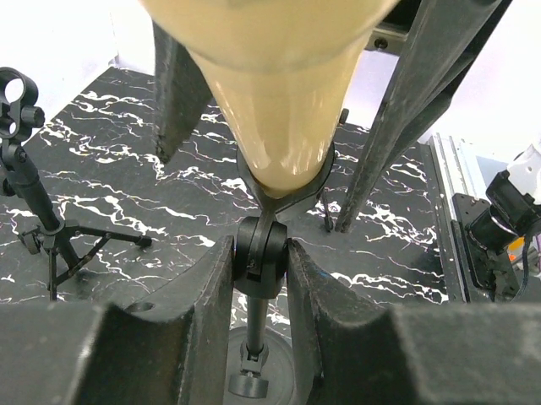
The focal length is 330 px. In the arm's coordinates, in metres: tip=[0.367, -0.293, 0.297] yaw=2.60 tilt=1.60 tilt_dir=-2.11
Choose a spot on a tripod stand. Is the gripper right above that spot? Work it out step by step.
Tripod stand: pixel (19, 116)
Where the gripper would land: (260, 245)
Error right in the image ≈ -0.188 m
Error up in the image ≈ 0.140 m
Image right, in the arm's axes = (cos(yaw), sin(yaw)) = (cos(2.60), sin(2.60)) = (-0.857, 0.516)
Image up, in the arm's axes = (-sin(yaw), cos(yaw)) = (-0.516, -0.857)
Move = error right * image right + error up * image up = -0.188 * (-0.857, 0.516) + 0.140 * (-0.516, -0.857) = (0.089, -0.217) m
Goal = tip + move = (0.367, -0.293) + (0.089, -0.217) = (0.456, -0.510) m
Length of the move = sqrt(0.089^2 + (-0.217)^2) = 0.235 m
Lined up (within 0.02 m)? 0.235 >= 0.02, so no
